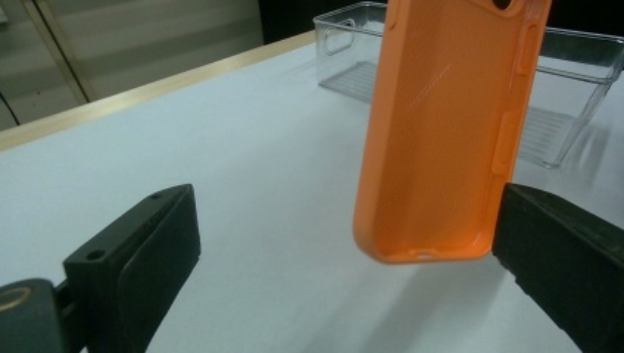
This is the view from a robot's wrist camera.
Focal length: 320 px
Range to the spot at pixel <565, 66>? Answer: roughly 281 mm
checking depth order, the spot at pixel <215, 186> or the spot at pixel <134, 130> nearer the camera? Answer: the spot at pixel <215, 186>
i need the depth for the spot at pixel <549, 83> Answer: roughly 221 mm
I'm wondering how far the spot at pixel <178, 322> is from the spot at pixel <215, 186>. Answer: roughly 106 mm
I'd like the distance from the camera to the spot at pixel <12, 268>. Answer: roughly 194 mm
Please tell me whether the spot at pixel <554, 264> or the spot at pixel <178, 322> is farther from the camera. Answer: the spot at pixel <178, 322>
